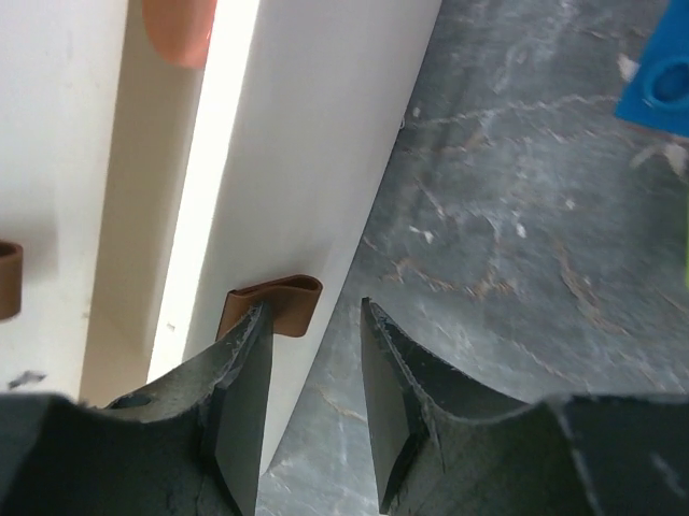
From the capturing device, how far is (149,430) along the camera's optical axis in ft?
0.141

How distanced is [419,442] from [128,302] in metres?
0.142

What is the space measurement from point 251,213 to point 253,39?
0.044 metres

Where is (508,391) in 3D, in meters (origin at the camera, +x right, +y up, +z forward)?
(0.054, -0.044, 0.157)

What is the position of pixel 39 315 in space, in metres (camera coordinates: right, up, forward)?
(-0.101, -0.019, 0.147)

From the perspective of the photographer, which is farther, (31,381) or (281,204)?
(31,381)

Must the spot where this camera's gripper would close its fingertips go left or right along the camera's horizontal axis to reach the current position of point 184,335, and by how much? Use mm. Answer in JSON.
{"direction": "left", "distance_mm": 36}

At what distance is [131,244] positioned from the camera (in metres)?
0.159

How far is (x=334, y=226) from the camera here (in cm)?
16.0

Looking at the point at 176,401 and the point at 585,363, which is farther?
the point at 585,363

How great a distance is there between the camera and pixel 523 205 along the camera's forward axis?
0.477ft

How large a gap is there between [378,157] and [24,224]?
0.368 ft

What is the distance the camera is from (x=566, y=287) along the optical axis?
0.142 m

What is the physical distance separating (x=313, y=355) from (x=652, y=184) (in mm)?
136

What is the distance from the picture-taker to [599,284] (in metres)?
0.137

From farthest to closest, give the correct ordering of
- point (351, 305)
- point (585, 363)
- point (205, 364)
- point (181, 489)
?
1. point (351, 305)
2. point (585, 363)
3. point (205, 364)
4. point (181, 489)

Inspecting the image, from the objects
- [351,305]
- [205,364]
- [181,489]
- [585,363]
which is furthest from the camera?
[351,305]

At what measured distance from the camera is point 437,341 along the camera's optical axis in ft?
0.555

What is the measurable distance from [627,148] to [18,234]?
6.75 inches

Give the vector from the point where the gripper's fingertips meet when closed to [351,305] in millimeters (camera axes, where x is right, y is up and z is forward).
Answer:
(12, -2, 40)

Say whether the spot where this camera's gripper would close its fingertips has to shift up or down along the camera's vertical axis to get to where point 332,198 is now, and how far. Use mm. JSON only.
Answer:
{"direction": "up", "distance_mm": 36}

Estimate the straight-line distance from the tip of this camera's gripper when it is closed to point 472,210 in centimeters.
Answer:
6.1

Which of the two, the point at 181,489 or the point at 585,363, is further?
the point at 585,363

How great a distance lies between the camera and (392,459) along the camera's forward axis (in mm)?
84

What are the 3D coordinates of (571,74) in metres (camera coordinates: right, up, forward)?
(0.063, 0.051, 0.133)

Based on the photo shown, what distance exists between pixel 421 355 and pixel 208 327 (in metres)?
0.065

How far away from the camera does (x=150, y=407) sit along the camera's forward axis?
66 mm
